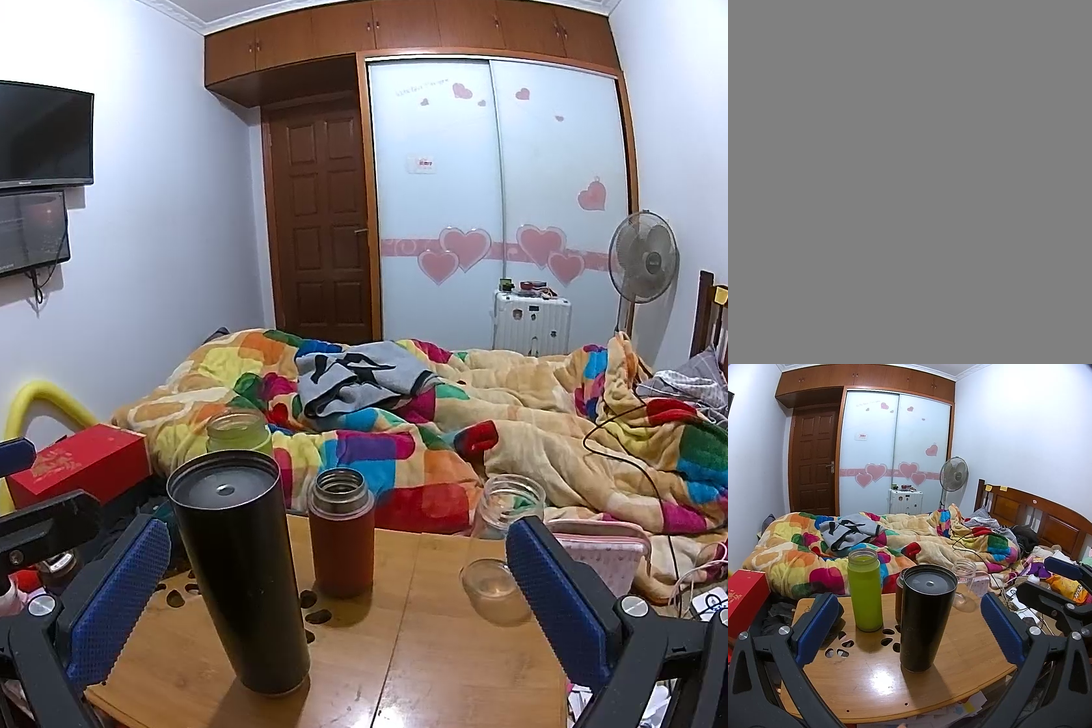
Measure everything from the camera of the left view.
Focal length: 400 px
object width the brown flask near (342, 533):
0.058 m
